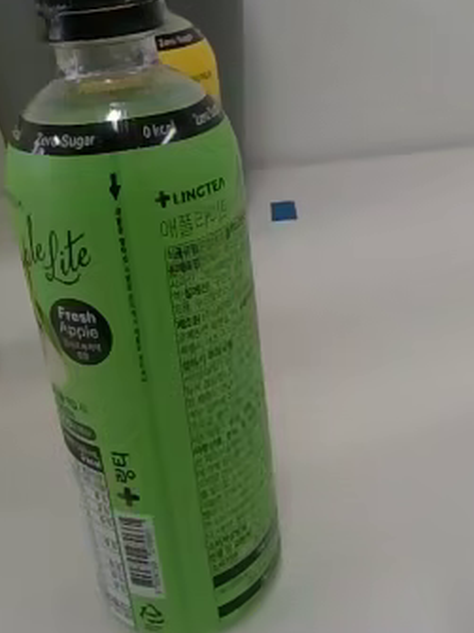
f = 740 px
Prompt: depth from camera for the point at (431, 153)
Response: 62.9 cm.

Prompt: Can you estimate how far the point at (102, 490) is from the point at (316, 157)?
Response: 47.4 cm.

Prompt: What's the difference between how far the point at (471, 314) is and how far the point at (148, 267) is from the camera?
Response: 22.4 cm.

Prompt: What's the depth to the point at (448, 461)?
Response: 30.7 cm.

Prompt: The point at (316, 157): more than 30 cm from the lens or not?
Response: Yes.

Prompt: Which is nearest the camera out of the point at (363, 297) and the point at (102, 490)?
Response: The point at (102, 490).

